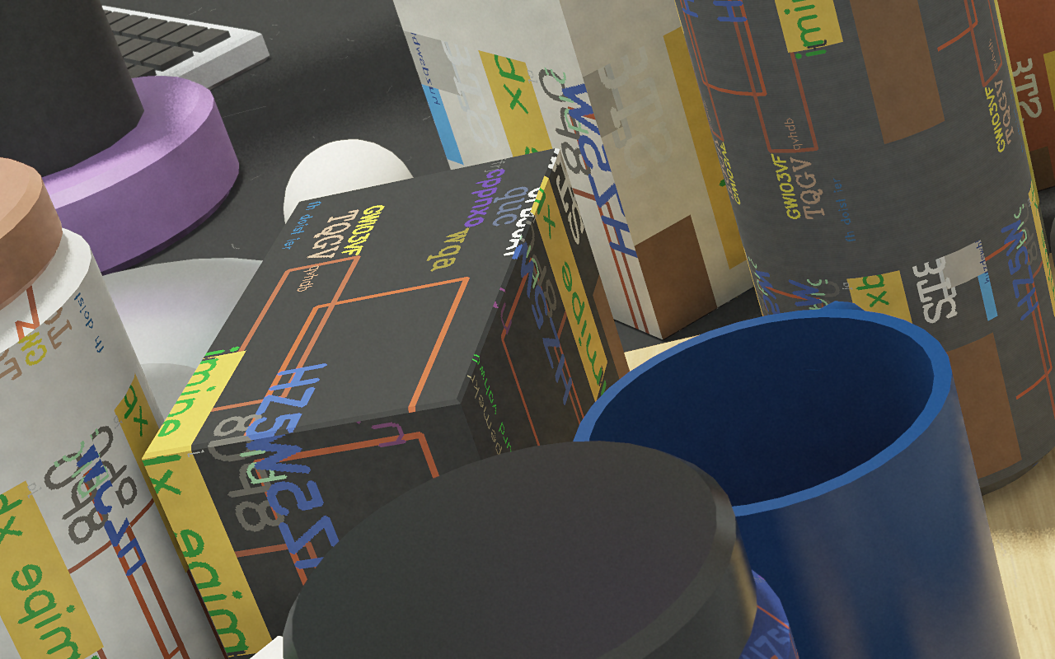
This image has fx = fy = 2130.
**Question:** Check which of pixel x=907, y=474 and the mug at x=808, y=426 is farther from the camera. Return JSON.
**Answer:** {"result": "mug at x=808, y=426"}

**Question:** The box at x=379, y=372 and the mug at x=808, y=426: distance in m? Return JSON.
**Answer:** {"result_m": 0.091}

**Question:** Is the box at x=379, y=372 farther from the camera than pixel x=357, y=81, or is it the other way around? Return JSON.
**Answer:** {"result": "pixel x=357, y=81"}

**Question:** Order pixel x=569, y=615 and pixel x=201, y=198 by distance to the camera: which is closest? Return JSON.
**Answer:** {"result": "pixel x=569, y=615"}

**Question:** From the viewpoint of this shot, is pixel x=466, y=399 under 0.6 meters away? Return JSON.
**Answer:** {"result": true}

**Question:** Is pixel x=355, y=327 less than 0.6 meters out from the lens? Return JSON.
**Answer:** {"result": true}

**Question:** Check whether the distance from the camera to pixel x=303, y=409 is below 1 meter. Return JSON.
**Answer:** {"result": true}

